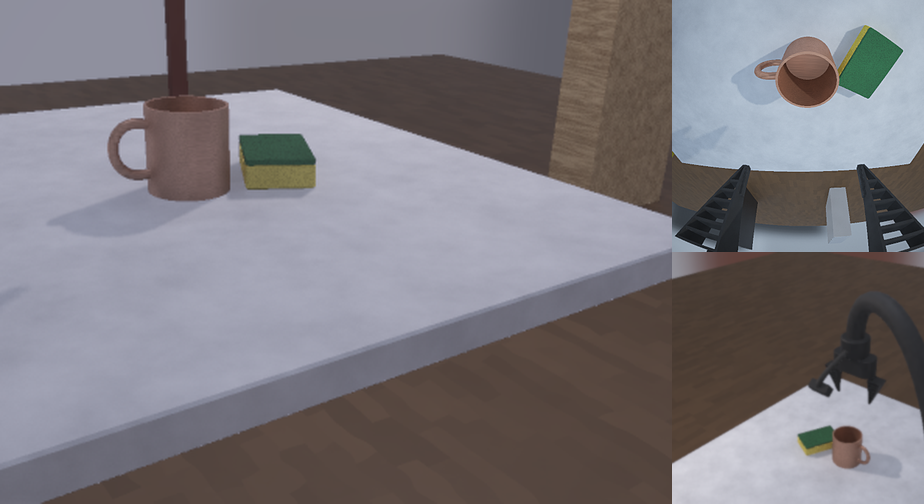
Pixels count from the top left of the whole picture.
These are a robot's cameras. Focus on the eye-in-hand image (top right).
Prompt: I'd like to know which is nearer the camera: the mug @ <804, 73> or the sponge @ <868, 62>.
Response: the sponge

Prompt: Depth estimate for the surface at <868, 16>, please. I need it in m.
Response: around 0.194 meters

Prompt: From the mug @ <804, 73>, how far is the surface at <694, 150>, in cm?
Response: around 42.9 centimeters

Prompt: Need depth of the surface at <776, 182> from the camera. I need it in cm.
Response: around 202.8 centimeters

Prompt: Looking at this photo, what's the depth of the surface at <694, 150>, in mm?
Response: around 455 millimeters

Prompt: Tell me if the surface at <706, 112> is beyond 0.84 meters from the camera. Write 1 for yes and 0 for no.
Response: 0

